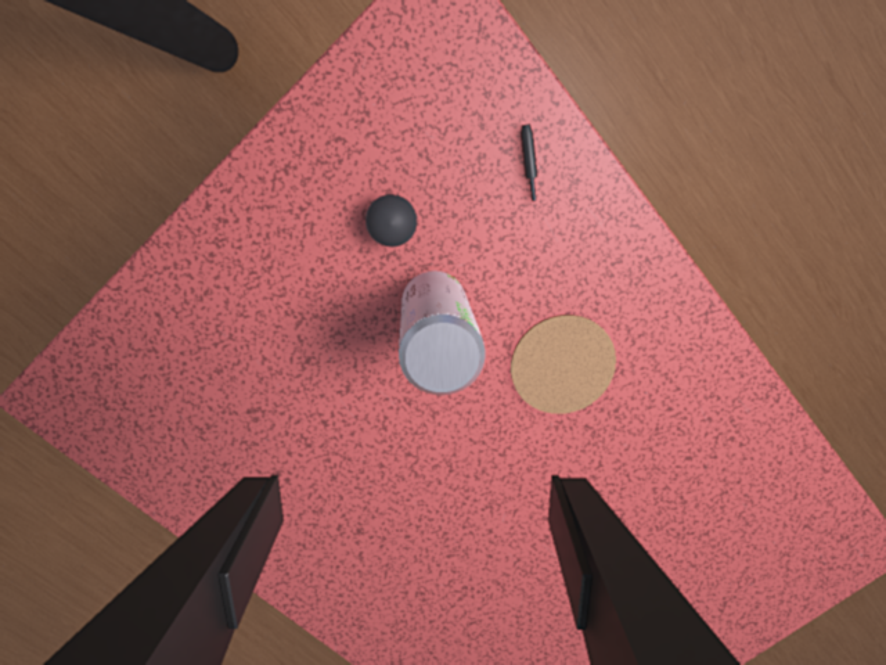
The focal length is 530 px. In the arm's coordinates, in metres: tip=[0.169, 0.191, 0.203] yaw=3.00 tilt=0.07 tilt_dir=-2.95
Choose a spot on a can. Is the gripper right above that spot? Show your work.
Can: at (439, 335)
Spot straight below the gripper: (413, 334)
Offset right in the image ≈ 0.015 m
Offset up in the image ≈ -0.001 m
Image right, in the arm's axes = (cos(yaw), sin(yaw)) = (cos(3.00), sin(3.00)) = (-0.990, 0.141)
Image up, in the arm's axes = (-sin(yaw), cos(yaw)) = (-0.141, -0.990)
Move = offset right × image right + offset up × image up = 0.015 × (-0.990, 0.141) + (-0.001) × (-0.141, -0.990) = (-0.015, 0.003) m
Target = tip + move = (0.169, 0.191) + (-0.015, 0.003) = (0.154, 0.194) m
Length of the move = √((-0.015)² + 0.003²) = 0.015 m
Lined up (within 0.02 m)? 0.015 < 0.02, so yes
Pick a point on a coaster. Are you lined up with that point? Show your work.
Coaster: at (562, 363)
Spot straight below the gripper: (413, 334)
Offset right in the image ≈ 0.131 m
Offset up in the image ≈ -0.074 m
Image right, in the arm's axes = (cos(yaw), sin(yaw)) = (cos(3.00), sin(3.00)) = (-0.990, 0.141)
Image up, in the arm's axes = (-sin(yaw), cos(yaw)) = (-0.141, -0.990)
Move = offset right × image right + offset up × image up = 0.131 × (-0.990, 0.141) + (-0.074) × (-0.141, -0.990) = (-0.119, 0.092) m
Target = tip + move = (0.169, 0.191) + (-0.119, 0.092) = (0.050, 0.283) m
Length of the move = √((-0.119)² + 0.092²) = 0.150 m
Lined up (within 0.02 m)? 0.150 ≥ 0.02, so no
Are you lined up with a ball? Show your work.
Ball: at (391, 220)
Spot straight below the gripper: (413, 334)
Offset right in the image ≈ -0.014 m
Offset up in the image ≈ 0.057 m
Image right, in the arm's axes = (cos(yaw), sin(yaw)) = (cos(3.00), sin(3.00)) = (-0.990, 0.141)
Image up, in the arm's axes = (-sin(yaw), cos(yaw)) = (-0.141, -0.990)
Move = offset right × image right + offset up × image up = -0.014 × (-0.990, 0.141) + 0.057 × (-0.141, -0.990) = (0.006, -0.058) m
Target = tip + move = (0.169, 0.191) + (0.006, -0.058) = (0.175, 0.133) m
Length of the move = √(0.006² + (-0.058)²) = 0.058 m
Lined up (within 0.02 m)? 0.058 ≥ 0.02, so no
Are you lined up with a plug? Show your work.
Plug: at (529, 157)
Spot straight below the gripper: (413, 334)
Offset right in the image ≈ 0.092 m
Offset up in the image ≈ 0.099 m
Image right, in the arm's axes = (cos(yaw), sin(yaw)) = (cos(3.00), sin(3.00)) = (-0.990, 0.141)
Image up, in the arm's axes = (-sin(yaw), cos(yaw)) = (-0.141, -0.990)
Move = offset right × image right + offset up × image up = 0.092 × (-0.990, 0.141) + 0.099 × (-0.141, -0.990) = (-0.105, -0.085) m
Target = tip + move = (0.169, 0.191) + (-0.105, -0.085) = (0.064, 0.106) m
Length of the move = √((-0.105)² + (-0.085)²) = 0.135 m
Lined up (within 0.02 m)? 0.135 ≥ 0.02, so no
